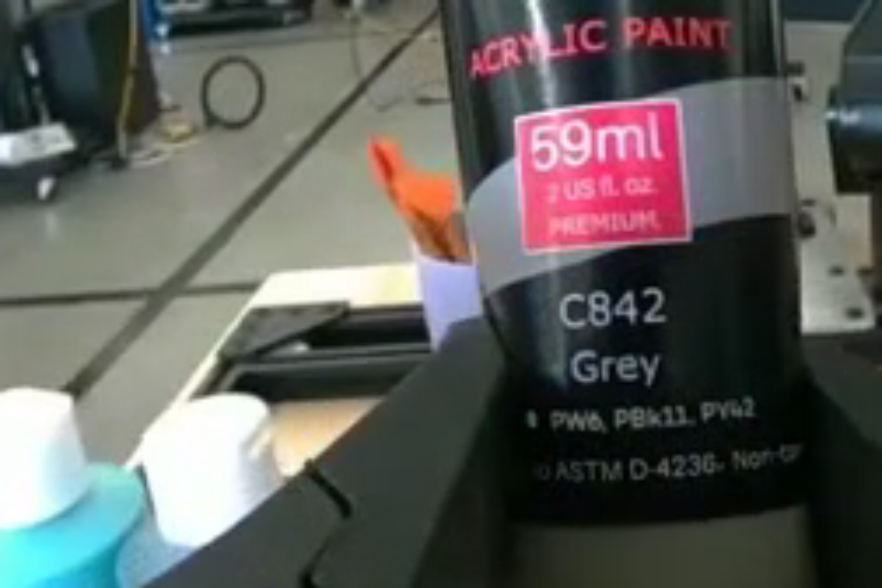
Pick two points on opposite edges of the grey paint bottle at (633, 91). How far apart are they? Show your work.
Actual span: about 2.9 cm
Opposite edges: (456, 110), (783, 76)
Apparent span = sqrt((783 - 456)^2 + (110 - 76)^2) = 329 px
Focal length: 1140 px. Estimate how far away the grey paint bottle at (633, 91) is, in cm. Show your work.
Distance from the camera = focal length * actual span / apparent span = 1140 * 2.9 / 329 = 10.0 cm
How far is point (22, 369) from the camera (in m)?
2.691
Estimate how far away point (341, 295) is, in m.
0.714
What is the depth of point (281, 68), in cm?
523.0
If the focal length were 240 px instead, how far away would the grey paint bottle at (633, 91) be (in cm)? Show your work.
Distance from the camera = focal length * actual span / apparent span = 240 * 2.9 / 329 = 2.1 cm
